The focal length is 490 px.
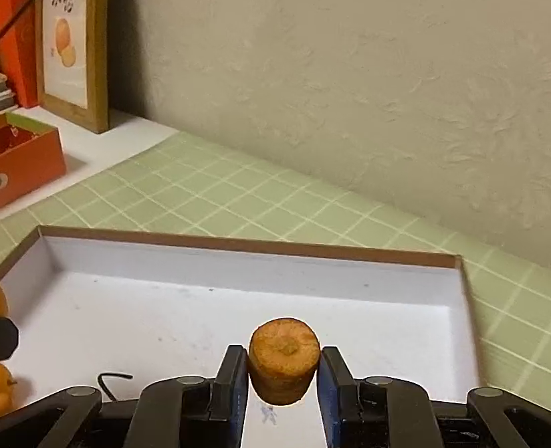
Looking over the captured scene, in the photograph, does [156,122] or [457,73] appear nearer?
[457,73]

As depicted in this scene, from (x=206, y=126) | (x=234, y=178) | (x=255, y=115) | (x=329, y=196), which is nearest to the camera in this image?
(x=329, y=196)

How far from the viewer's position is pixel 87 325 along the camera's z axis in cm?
34.1

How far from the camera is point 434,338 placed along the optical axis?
0.315 m

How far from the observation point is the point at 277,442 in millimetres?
255

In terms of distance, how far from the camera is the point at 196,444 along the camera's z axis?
9.4 centimetres

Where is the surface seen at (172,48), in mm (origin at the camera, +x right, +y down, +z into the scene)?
(-137, -234, 630)

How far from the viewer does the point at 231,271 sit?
0.359 metres

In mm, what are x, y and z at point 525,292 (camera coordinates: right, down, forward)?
(191, 51, 348)

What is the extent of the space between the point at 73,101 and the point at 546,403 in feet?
2.367

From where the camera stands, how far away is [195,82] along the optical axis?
623 millimetres

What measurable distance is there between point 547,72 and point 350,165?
0.744 ft

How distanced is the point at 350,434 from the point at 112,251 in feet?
1.028

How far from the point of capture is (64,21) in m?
0.687

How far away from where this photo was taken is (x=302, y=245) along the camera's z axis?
34.2cm

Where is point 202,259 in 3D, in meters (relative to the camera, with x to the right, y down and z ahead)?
(-0.053, 0.025, 0.359)

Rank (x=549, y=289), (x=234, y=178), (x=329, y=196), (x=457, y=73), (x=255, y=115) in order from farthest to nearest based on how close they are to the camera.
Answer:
(x=255, y=115) > (x=234, y=178) > (x=329, y=196) > (x=457, y=73) > (x=549, y=289)

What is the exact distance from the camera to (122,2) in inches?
26.27

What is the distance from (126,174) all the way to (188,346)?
0.272 m

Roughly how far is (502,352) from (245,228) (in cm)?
23.7

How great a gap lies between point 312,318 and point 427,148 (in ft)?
0.648

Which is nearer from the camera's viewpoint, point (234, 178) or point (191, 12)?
point (234, 178)

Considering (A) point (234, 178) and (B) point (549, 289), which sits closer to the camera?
(B) point (549, 289)
